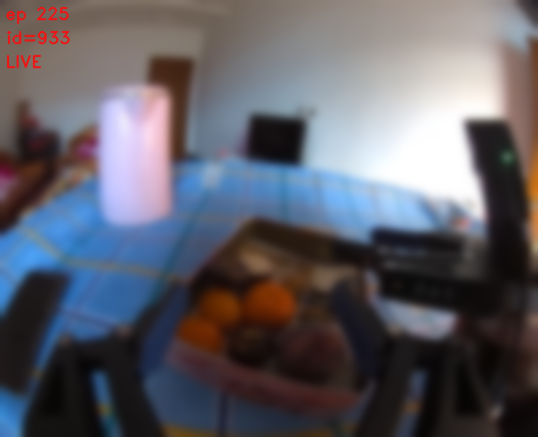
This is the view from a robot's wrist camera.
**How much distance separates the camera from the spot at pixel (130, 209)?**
That's 306 mm.

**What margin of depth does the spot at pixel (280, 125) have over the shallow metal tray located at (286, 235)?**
The gap is 1521 mm.

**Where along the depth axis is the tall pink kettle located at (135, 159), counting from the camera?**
Roughly 286 mm from the viewpoint.

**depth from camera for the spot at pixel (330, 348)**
I'd estimate 127 mm.

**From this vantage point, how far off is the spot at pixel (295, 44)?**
Approximately 1680 mm.

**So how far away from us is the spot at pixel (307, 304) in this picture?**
Around 223 mm.

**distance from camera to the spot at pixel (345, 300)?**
I'd estimate 92 mm.

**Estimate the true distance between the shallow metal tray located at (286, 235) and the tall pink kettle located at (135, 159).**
It comes to 246 mm.

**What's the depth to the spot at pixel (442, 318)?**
Maybe 204 mm.

